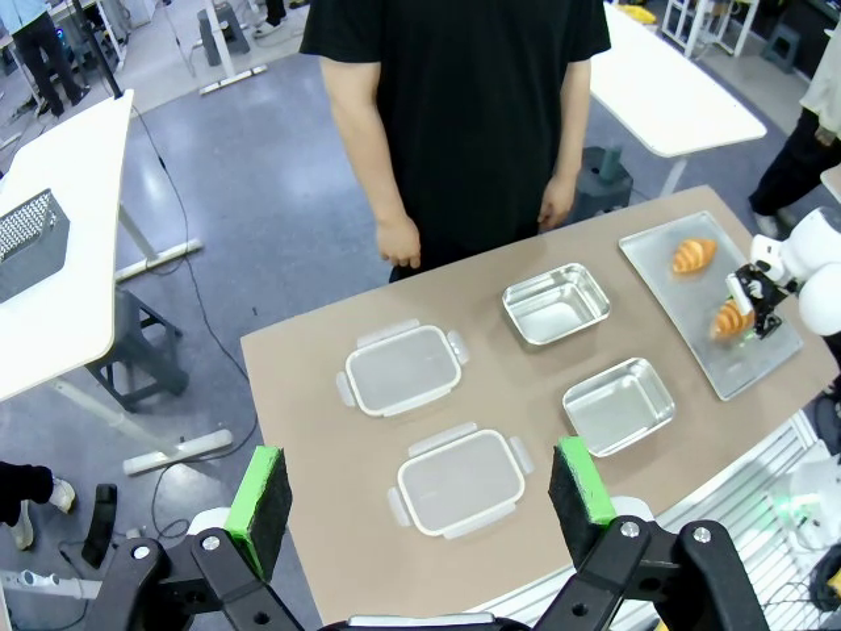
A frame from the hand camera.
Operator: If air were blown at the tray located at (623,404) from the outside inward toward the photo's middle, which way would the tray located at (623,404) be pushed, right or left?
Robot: Left.
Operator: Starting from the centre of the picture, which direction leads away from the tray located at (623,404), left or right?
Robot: Left.
